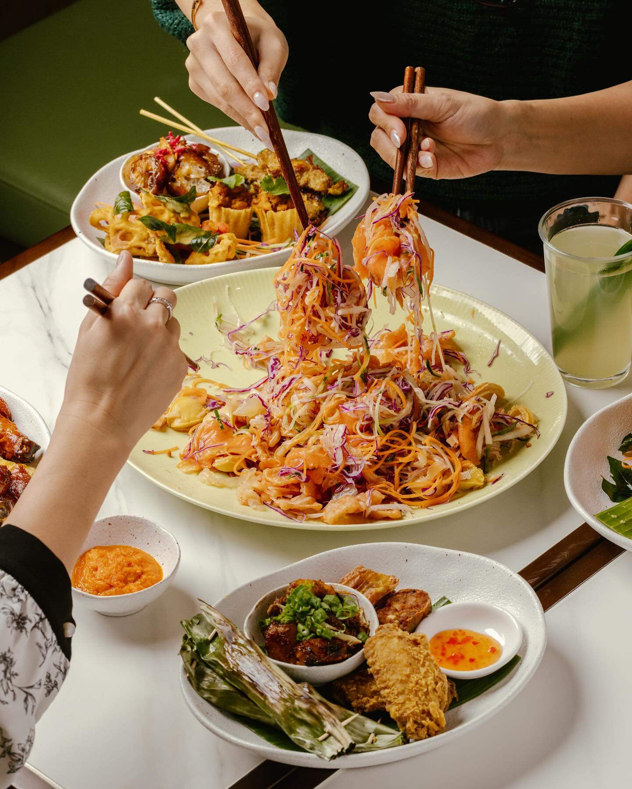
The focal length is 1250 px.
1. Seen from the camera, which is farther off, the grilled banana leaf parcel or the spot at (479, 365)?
The spot at (479, 365)
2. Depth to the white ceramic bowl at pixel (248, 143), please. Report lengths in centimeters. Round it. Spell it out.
One hundred forty centimetres
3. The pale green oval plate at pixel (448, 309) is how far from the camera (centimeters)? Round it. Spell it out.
One hundred seventeen centimetres
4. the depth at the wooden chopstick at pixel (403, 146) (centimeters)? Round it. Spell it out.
One hundred four centimetres
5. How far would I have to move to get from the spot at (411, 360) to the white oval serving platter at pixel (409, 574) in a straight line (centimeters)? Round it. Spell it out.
Twenty-four centimetres
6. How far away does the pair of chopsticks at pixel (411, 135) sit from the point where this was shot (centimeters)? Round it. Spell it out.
One hundred four centimetres
